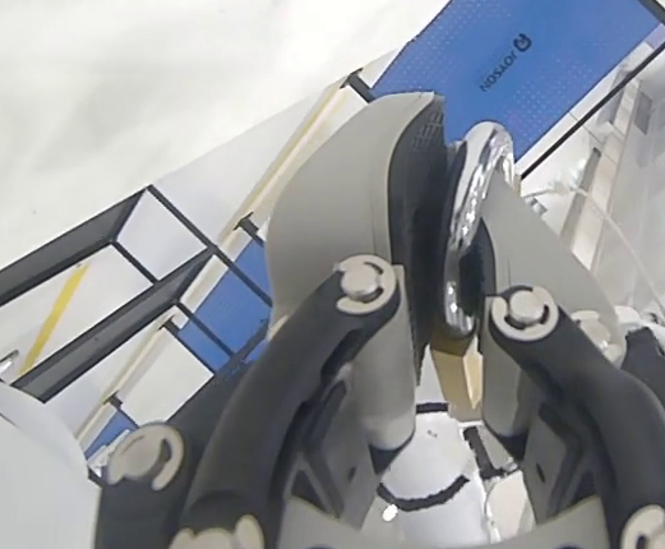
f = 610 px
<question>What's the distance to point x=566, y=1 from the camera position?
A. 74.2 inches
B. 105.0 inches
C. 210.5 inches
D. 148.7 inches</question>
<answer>B</answer>
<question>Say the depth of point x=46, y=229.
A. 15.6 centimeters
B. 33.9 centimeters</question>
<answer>B</answer>
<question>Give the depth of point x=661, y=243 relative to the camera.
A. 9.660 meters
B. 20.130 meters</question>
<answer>A</answer>
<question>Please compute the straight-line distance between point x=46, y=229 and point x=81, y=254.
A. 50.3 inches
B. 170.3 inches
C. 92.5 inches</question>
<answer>C</answer>
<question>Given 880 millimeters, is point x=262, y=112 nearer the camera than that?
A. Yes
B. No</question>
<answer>A</answer>
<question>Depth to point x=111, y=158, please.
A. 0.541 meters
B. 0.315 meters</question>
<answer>B</answer>
